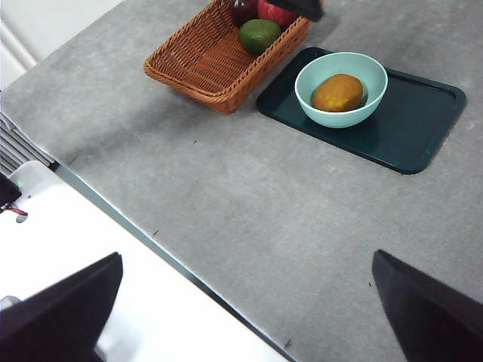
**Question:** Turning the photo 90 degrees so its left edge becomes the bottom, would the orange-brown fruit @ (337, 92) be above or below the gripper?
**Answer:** above

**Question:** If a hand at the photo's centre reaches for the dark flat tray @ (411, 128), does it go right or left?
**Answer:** right

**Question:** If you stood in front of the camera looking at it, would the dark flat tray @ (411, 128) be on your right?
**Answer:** no

